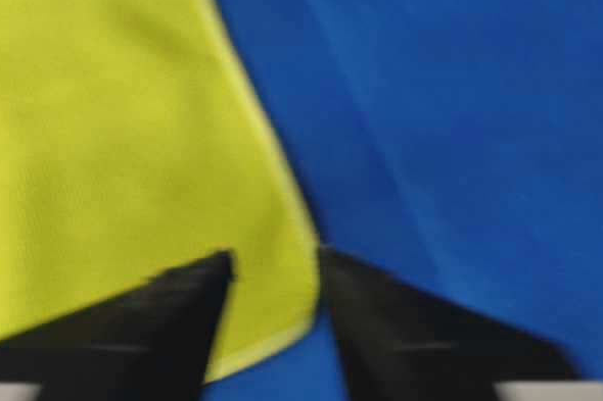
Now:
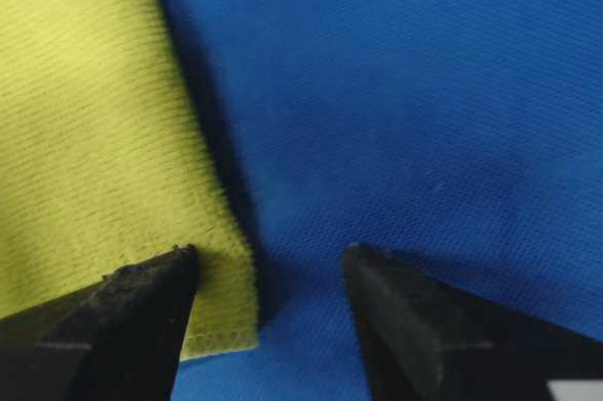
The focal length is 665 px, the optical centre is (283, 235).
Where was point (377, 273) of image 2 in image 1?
on the gripper
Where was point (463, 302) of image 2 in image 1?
on the gripper
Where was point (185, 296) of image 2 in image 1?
on the gripper
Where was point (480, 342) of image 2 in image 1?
on the gripper
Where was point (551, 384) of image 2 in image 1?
on the gripper
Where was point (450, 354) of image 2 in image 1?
on the gripper
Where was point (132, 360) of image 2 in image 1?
on the gripper
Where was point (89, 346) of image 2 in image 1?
on the gripper
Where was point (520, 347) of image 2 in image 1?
on the gripper
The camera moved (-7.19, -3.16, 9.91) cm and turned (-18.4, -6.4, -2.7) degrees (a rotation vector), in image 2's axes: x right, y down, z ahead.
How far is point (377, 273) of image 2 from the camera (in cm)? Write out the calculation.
Same point in image 1: it moves with the camera, so can't triangulate
Depth by eye: about 13.1 cm
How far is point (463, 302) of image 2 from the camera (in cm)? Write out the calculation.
Same point in image 1: it moves with the camera, so can't triangulate
Depth by eye: about 10.9 cm
